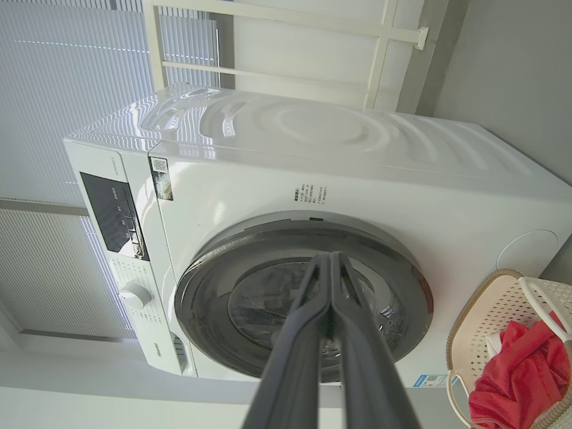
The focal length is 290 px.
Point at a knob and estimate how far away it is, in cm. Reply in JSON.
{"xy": [134, 295], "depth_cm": 52.2}
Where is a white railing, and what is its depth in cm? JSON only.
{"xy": [388, 33], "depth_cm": 97.1}
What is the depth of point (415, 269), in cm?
43.6
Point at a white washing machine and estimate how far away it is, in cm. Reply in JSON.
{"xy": [238, 180], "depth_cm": 41.4}
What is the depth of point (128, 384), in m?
1.725
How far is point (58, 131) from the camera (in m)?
1.206
